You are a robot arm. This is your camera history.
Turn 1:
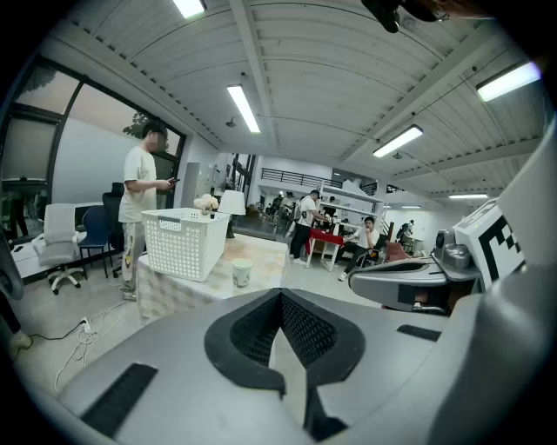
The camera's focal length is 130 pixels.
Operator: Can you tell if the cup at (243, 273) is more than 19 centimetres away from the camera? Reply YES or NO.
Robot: YES
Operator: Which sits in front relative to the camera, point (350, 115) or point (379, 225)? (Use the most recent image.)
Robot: point (350, 115)
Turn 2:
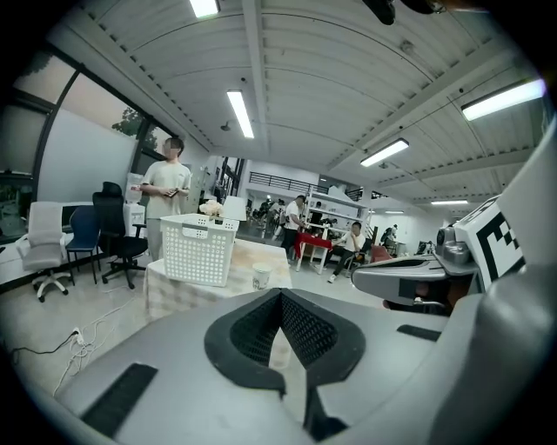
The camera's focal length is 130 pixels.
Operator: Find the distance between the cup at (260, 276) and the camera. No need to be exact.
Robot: 44 centimetres
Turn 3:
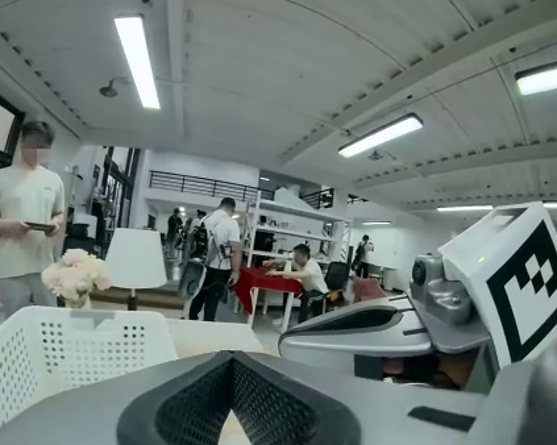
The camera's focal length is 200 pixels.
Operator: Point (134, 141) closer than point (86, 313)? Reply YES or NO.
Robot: NO
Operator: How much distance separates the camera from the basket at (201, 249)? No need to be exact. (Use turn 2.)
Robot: 37 centimetres
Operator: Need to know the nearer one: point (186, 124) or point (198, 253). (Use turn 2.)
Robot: point (198, 253)
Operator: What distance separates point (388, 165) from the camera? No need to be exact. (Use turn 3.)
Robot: 360 centimetres
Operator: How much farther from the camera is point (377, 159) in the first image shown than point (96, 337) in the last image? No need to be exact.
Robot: 253 centimetres
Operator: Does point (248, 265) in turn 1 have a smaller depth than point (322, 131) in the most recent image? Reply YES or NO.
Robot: YES
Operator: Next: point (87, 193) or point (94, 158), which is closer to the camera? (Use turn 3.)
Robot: point (87, 193)
